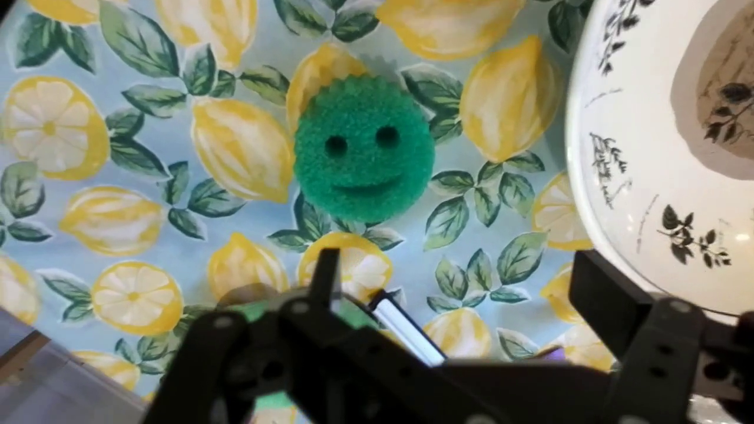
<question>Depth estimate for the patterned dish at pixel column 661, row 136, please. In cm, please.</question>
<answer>The patterned dish at pixel column 661, row 136 sits about 30.5 cm away.</answer>
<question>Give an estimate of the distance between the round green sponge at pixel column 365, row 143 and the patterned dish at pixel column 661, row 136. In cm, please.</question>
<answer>roughly 20.9 cm</answer>
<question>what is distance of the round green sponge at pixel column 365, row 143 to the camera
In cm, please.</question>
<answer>The round green sponge at pixel column 365, row 143 sits about 28.1 cm away.</answer>
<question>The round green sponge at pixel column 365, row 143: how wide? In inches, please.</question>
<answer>It measures about 3.6 in.</answer>
